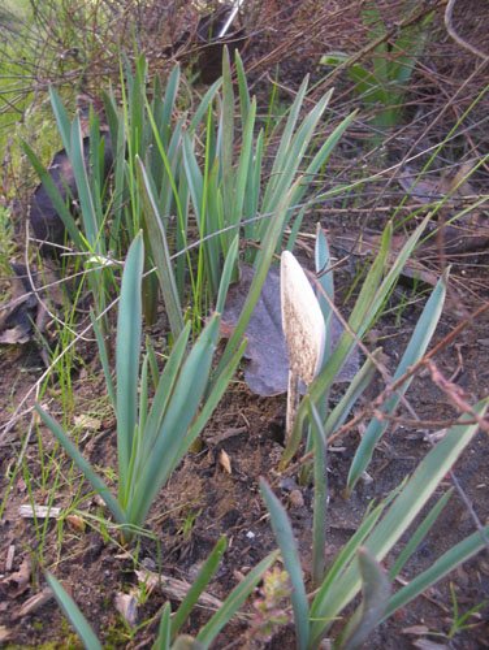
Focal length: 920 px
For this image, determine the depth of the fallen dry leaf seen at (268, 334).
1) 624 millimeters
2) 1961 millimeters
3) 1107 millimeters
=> 1) 624 millimeters
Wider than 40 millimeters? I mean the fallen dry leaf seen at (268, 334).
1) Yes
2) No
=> 1) Yes
